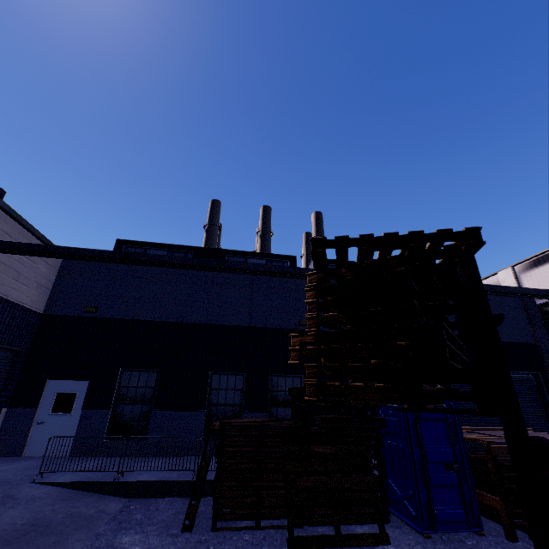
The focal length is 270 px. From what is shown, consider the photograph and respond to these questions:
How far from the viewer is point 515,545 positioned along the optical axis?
5402 mm

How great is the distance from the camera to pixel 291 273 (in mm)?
6961

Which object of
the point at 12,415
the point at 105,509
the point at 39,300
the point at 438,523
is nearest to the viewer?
the point at 438,523

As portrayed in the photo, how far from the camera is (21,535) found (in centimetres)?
491

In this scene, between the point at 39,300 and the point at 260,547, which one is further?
the point at 39,300

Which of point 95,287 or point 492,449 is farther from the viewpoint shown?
point 95,287

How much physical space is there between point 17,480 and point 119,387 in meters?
3.90

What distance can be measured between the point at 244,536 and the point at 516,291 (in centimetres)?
918

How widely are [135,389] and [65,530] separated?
5785 millimetres

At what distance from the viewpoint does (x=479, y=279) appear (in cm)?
358

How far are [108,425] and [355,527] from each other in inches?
355

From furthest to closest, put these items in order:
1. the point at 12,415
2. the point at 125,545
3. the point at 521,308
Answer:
1. the point at 521,308
2. the point at 12,415
3. the point at 125,545

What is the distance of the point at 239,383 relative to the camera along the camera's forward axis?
37.9 ft

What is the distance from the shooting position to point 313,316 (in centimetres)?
379

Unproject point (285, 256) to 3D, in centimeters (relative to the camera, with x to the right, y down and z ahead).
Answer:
(69, -118, 1755)

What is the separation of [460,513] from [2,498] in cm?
992

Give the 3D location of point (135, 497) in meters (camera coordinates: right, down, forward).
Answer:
(-3.65, 5.85, 7.19)

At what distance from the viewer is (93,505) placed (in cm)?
645

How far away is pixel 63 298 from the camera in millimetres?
11680

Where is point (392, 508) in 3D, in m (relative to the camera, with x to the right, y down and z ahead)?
(2.91, 5.77, 6.78)

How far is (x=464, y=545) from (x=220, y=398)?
836 centimetres

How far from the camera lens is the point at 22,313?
1027 centimetres

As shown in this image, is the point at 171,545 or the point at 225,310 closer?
the point at 171,545
